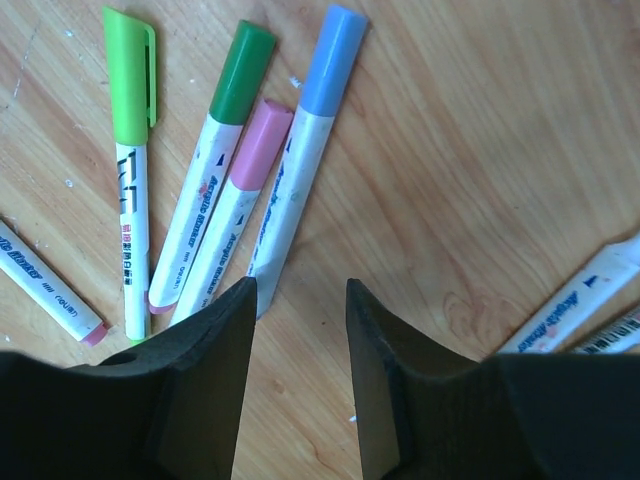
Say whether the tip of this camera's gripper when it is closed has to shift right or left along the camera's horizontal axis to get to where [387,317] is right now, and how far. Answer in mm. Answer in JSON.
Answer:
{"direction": "right", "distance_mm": 25}

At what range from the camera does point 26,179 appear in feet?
0.521

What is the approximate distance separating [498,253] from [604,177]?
0.138 ft

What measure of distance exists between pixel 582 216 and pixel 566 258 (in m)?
0.017

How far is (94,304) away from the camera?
187 mm

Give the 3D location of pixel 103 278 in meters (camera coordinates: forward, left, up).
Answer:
(0.178, 0.099, -0.019)

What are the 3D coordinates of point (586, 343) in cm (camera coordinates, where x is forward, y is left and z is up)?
(15.7, -11.0, -4.3)

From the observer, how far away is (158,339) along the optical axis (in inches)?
3.45

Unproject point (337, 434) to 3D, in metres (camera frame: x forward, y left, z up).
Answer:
(0.208, -0.011, -0.106)

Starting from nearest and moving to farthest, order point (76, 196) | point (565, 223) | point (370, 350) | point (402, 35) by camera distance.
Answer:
point (370, 350) < point (402, 35) < point (565, 223) < point (76, 196)

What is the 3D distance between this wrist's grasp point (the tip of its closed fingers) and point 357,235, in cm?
3.0

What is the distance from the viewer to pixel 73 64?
0.134 metres

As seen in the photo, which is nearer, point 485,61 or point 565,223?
point 485,61

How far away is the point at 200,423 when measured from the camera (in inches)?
3.08

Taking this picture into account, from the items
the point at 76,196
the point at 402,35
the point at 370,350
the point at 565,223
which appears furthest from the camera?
the point at 76,196

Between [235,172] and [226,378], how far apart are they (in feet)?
0.229

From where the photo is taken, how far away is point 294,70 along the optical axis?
126 mm

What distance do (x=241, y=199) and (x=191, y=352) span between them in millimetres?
72

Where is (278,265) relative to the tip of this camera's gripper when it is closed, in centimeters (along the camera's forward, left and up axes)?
(0.6, 0.9, 0.8)

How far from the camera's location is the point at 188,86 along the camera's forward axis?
0.133 metres

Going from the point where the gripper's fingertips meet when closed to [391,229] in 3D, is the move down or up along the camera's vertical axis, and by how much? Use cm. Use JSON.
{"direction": "up", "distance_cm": 2.3}

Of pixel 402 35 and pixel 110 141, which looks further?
pixel 110 141

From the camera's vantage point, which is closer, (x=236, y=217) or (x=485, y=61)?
(x=485, y=61)

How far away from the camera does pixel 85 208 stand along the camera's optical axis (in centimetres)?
16.2

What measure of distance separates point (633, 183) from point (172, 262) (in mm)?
169

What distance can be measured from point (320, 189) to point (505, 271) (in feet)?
0.257

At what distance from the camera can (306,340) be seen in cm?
18.0
